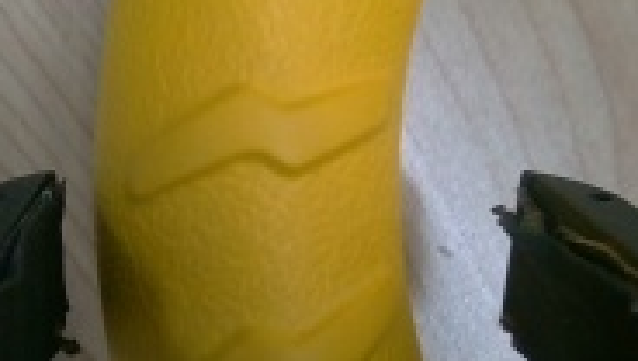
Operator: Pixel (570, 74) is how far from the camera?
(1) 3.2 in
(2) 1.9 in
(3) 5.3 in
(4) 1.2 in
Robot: (3) 5.3 in
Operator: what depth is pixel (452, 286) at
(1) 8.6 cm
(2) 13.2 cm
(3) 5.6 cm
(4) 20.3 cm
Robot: (2) 13.2 cm
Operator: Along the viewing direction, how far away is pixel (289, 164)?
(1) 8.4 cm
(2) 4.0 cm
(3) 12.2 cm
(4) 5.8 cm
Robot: (1) 8.4 cm
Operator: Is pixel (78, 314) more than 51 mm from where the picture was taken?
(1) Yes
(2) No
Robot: (1) Yes
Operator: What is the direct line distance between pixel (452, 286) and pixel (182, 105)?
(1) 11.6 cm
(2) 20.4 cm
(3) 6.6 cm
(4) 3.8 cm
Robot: (3) 6.6 cm
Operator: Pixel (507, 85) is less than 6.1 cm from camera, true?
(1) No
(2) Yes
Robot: (1) No
